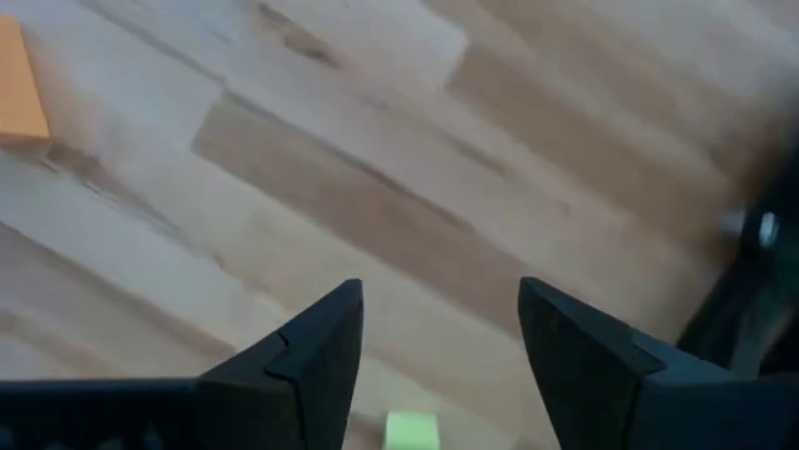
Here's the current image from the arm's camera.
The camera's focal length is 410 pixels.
Along the gripper's pointing direction, how far is the fingertip plane from the green block, in cm? Leave out the unit. 8.5
Sideways distance, fingertips to the green block, in cm? left: 0.8
In the gripper frame, where vertically is the green block compared with the gripper's line of pointing, in cm? down: 13.7
